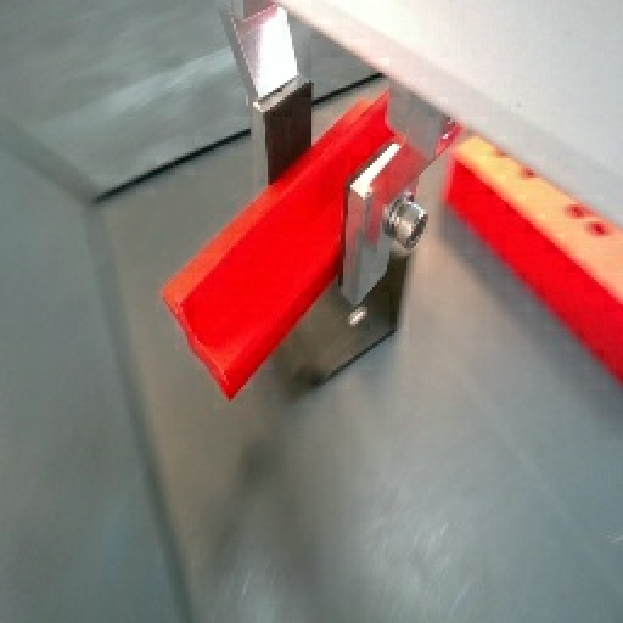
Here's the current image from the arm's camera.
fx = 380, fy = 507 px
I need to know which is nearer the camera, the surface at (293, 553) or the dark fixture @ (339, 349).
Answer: The surface at (293, 553)
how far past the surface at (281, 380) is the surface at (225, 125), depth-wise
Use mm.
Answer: ~156 mm
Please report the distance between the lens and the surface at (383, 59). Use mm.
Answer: ~69 mm
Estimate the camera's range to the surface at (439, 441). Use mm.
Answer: ~293 mm
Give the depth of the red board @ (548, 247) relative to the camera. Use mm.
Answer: ~323 mm
